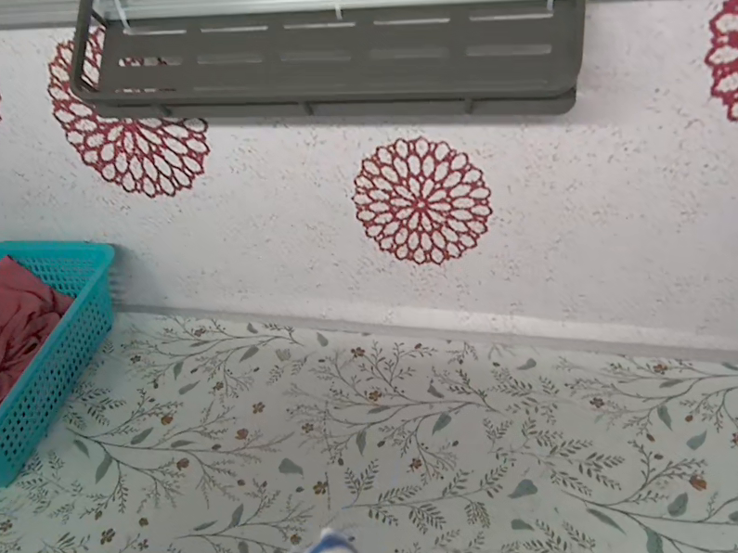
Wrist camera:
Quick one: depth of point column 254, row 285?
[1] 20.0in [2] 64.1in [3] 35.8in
3
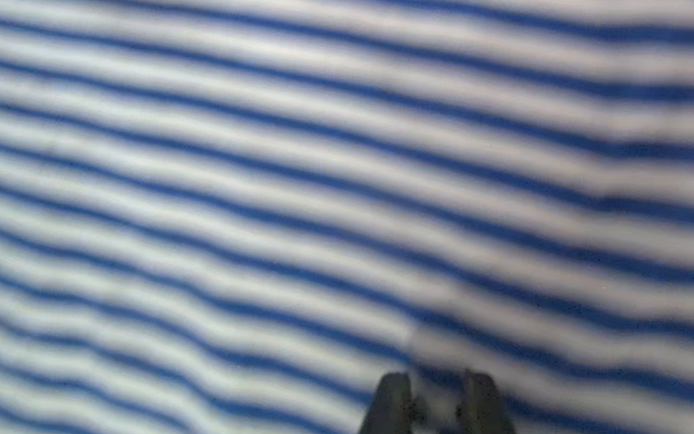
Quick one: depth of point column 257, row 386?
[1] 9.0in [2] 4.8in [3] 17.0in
2
